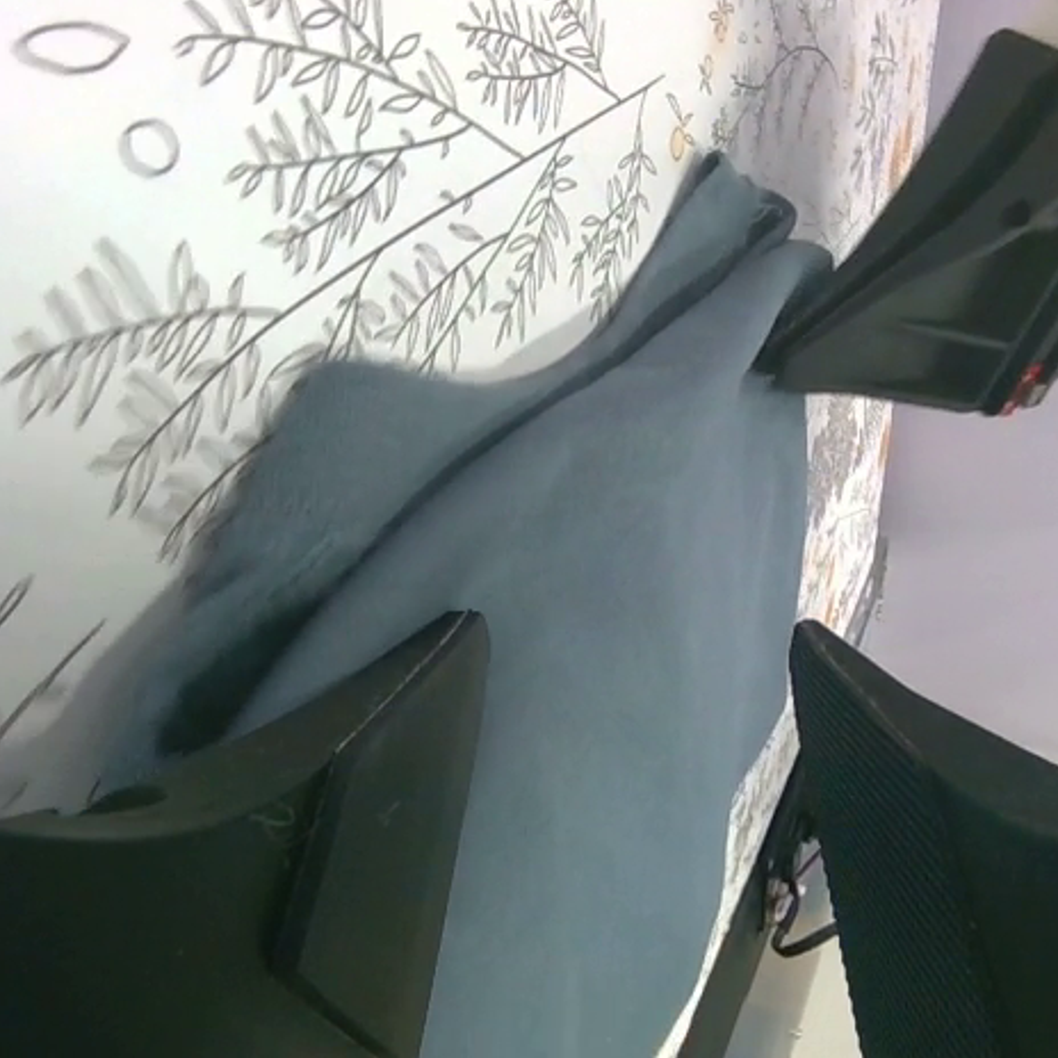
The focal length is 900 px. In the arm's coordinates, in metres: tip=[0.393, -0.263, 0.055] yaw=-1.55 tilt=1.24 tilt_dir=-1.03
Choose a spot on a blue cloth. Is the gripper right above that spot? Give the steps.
Blue cloth: at (614, 507)
Going straight down, the gripper lands at: (486, 605)
Error right in the picture ≈ 0.043 m
Error up in the picture ≈ 0.004 m
Picture right, in the arm's axes = (cos(yaw), sin(yaw)) = (cos(-1.55), sin(-1.55)) = (0.021, -1.000)
Picture up, in the arm's axes = (-sin(yaw), cos(yaw)) = (1.000, 0.021)
Move = error right * picture right + error up * picture up = 0.043 * (0.021, -1.000) + 0.004 * (1.000, 0.021) = (0.005, -0.043) m
Goal = tip + move = (0.393, -0.263) + (0.005, -0.043) = (0.398, -0.306) m
Length of the move = sqrt(0.005^2 + (-0.043)^2) = 0.043 m
Lined up (within 0.02 m)? 0.043 >= 0.02, so no
